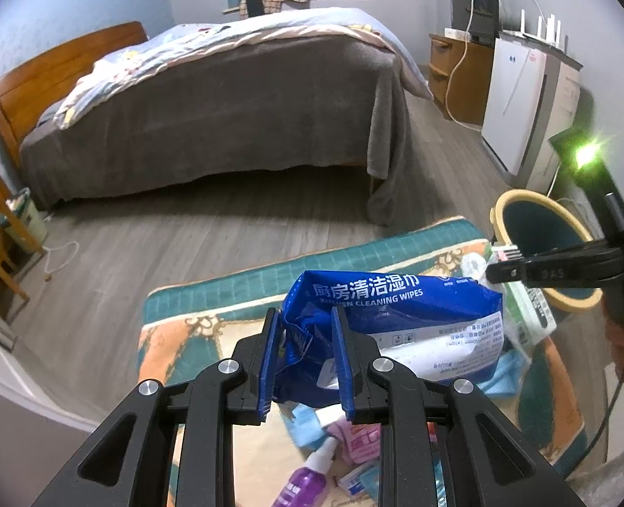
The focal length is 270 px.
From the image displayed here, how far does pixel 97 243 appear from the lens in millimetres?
781

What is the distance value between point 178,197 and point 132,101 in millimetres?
408

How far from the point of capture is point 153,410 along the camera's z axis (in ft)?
0.171

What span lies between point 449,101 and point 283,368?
5.182 feet

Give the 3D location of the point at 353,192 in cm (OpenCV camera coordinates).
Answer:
(13.2, -19.3, 82.6)

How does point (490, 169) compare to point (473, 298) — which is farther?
point (490, 169)

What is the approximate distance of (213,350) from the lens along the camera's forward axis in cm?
28.0

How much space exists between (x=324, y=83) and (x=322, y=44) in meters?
0.097

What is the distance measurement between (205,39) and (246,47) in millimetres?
167

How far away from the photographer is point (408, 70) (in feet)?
1.682

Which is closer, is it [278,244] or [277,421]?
[277,421]

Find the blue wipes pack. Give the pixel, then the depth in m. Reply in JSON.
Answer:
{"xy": [394, 310], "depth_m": 0.121}

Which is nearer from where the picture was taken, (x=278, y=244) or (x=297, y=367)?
(x=297, y=367)

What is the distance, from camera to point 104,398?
42.4cm

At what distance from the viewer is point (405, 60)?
1.622 feet

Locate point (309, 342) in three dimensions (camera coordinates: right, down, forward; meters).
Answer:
(-0.001, 0.040, 0.115)

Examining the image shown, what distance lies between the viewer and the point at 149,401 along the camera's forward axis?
0.180 feet

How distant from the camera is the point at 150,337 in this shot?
0.287 metres
